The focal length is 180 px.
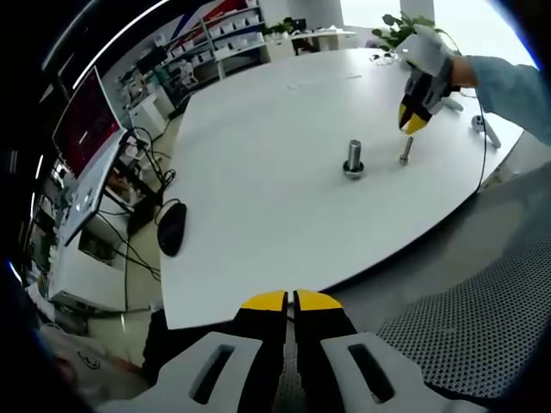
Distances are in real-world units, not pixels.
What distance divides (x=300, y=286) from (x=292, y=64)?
1.00 m

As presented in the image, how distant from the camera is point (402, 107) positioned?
25.0 centimetres

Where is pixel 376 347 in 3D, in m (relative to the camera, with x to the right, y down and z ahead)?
(0.034, 0.051, 0.048)

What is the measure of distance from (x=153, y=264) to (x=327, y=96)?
1.68 meters

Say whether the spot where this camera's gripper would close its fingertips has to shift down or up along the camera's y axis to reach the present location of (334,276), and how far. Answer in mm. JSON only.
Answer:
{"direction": "down", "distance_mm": 38}

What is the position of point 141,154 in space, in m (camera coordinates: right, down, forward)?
(-1.763, -0.685, 1.635)

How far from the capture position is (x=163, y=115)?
9.033 feet

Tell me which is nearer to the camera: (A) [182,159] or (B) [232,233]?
(B) [232,233]

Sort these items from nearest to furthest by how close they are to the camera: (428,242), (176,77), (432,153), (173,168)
(428,242)
(432,153)
(173,168)
(176,77)

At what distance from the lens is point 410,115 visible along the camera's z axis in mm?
247

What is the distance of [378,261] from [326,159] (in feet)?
0.68

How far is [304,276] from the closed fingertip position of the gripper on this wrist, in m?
0.12

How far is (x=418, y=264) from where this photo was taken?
0.21 metres

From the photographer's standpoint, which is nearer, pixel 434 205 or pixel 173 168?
pixel 434 205

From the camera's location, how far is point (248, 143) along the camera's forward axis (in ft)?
1.35

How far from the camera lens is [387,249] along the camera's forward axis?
0.738 ft

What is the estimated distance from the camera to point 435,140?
301mm

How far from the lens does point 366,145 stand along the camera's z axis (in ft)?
1.08

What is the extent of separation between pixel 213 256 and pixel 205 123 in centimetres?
49.3

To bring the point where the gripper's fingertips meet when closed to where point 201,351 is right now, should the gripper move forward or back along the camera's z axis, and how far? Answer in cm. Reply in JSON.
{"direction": "back", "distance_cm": 7.7}

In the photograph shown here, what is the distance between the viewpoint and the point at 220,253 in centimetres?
28.1

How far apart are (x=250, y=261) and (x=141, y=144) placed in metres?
2.41

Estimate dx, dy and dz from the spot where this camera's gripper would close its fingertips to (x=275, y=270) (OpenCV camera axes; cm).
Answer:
(-1.1, 3.5, 12.4)

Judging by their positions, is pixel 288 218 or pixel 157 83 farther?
pixel 157 83

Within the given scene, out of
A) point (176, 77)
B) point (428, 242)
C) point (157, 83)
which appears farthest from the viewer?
point (176, 77)

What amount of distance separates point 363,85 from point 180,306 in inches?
30.99

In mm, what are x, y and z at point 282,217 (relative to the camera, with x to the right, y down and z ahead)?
(-5, 11, 290)
